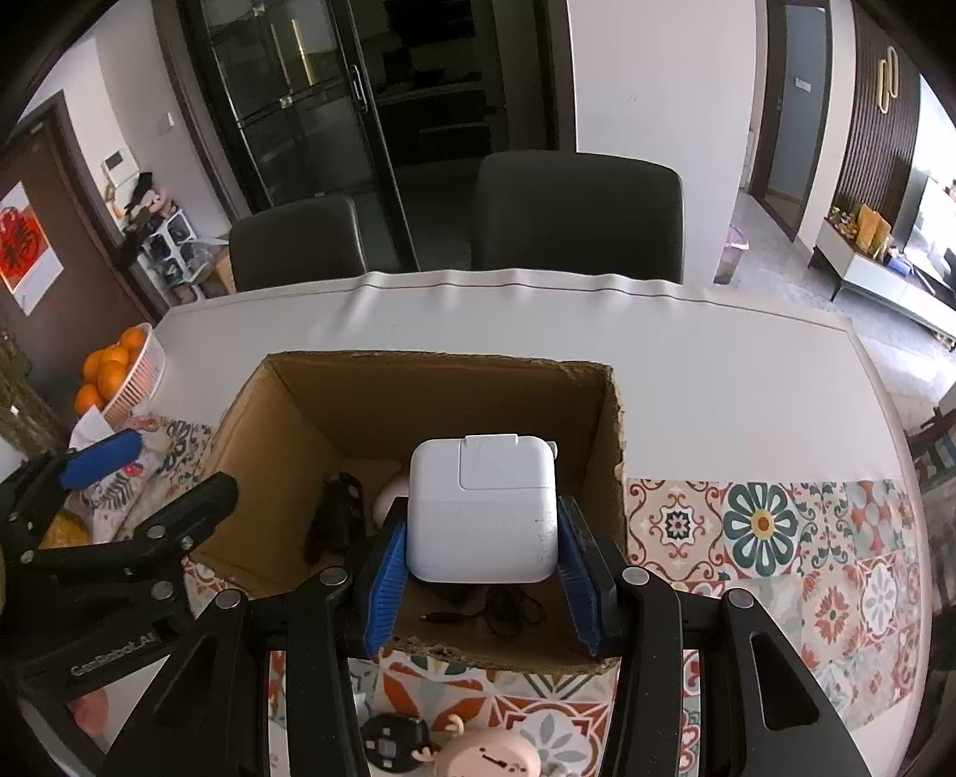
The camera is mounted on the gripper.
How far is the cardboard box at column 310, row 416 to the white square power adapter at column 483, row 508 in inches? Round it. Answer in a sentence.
I get 9 in.
